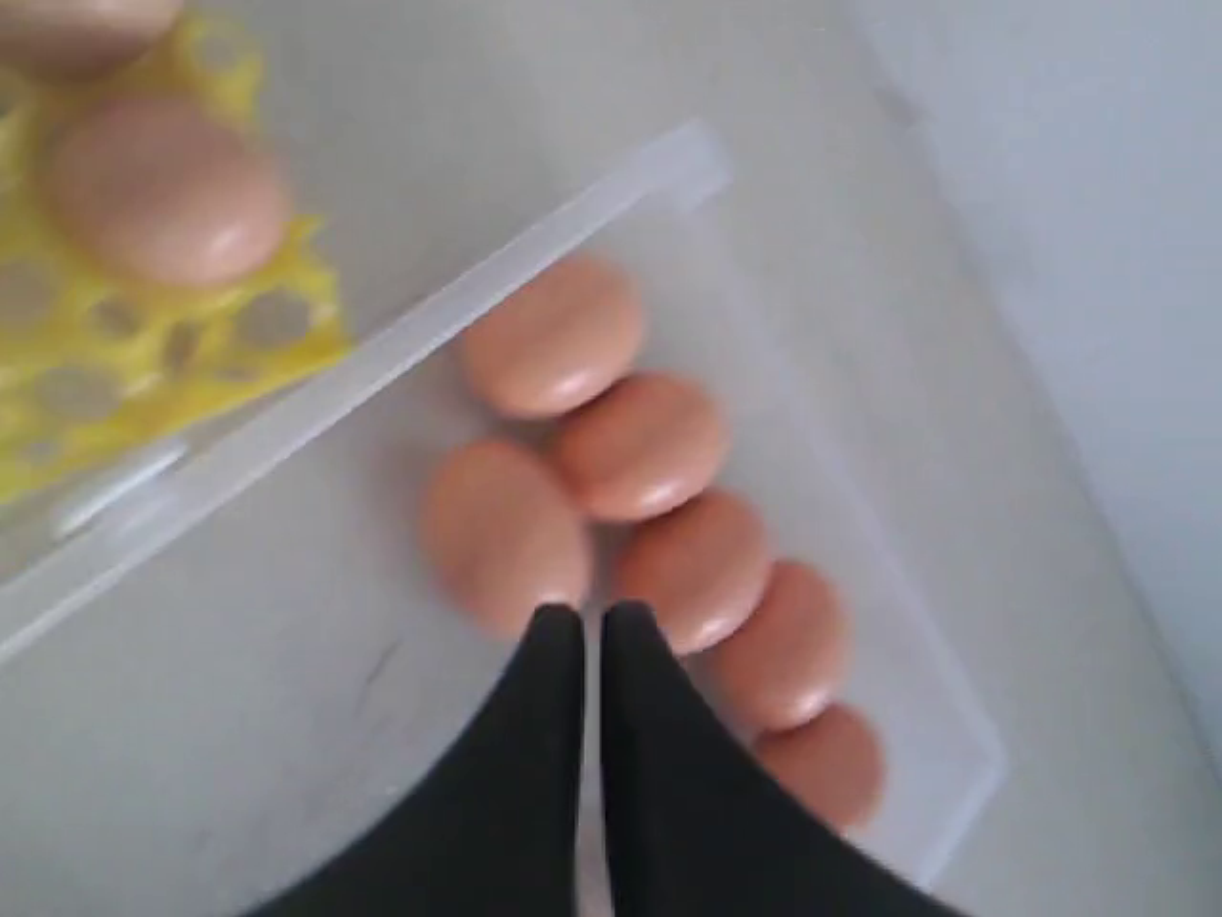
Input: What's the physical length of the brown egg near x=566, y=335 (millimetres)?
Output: Roughly 53 mm.
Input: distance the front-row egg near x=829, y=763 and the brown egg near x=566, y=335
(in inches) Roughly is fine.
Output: Straight line: 6 in.
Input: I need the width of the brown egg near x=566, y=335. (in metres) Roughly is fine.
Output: That'd be about 0.03 m.
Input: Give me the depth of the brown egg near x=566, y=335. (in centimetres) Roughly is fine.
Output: Roughly 25 cm from the viewpoint.
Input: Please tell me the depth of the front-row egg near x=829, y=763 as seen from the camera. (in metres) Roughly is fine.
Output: 0.30 m, roughly.
